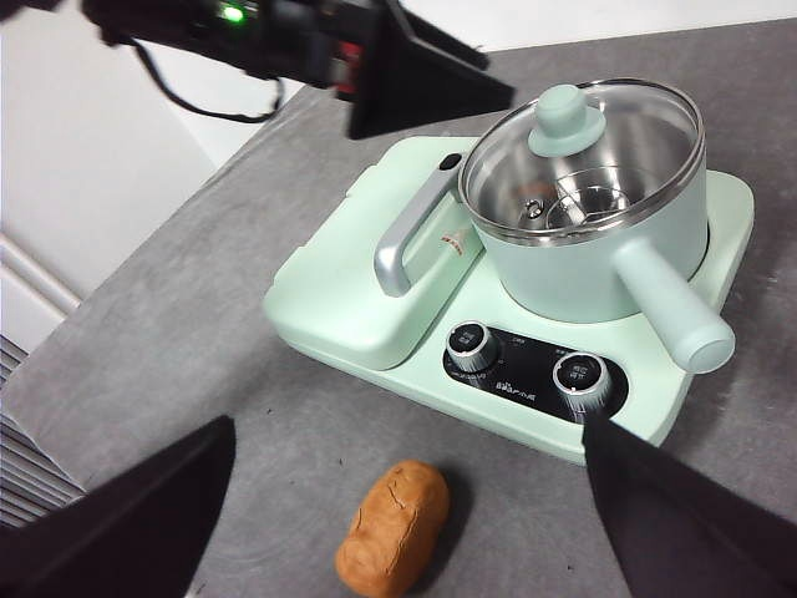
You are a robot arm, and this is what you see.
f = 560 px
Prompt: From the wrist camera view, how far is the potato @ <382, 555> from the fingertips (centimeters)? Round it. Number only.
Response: 27

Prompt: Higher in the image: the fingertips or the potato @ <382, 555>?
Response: the fingertips

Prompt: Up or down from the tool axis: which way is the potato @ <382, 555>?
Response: down

